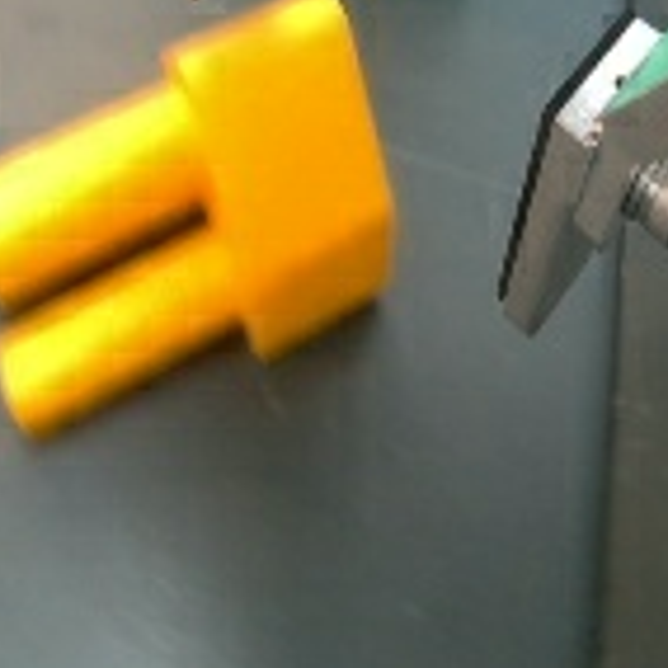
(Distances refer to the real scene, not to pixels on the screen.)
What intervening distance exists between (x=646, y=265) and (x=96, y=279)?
0.158 m

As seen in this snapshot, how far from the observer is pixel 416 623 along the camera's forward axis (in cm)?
18.2

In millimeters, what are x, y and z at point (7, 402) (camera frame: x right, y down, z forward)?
(-86, 13, 194)

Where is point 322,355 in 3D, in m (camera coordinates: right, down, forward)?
(-0.003, 0.004, 0.207)

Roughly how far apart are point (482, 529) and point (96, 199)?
0.373 feet

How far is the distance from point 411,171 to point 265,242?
7.6cm

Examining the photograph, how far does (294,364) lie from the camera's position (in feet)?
0.673

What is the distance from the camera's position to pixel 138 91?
0.780 feet

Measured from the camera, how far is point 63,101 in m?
0.234

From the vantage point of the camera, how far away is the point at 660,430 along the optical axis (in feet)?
0.615

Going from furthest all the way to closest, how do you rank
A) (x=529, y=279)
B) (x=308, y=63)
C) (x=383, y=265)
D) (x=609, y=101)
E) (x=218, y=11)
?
(x=218, y=11) → (x=383, y=265) → (x=308, y=63) → (x=529, y=279) → (x=609, y=101)

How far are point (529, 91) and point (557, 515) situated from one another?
0.114 metres

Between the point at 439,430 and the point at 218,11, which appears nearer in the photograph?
the point at 439,430

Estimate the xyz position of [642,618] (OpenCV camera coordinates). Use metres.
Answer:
(0.070, 0.048, 0.172)

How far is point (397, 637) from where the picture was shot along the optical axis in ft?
0.592

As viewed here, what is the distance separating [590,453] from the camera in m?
0.203

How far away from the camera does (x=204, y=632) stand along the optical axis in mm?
177

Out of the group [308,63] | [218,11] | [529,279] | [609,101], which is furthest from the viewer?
[218,11]

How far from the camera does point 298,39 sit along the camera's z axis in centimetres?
16.8

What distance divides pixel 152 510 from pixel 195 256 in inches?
1.93

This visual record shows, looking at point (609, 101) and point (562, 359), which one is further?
point (562, 359)

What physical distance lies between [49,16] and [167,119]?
0.108 meters
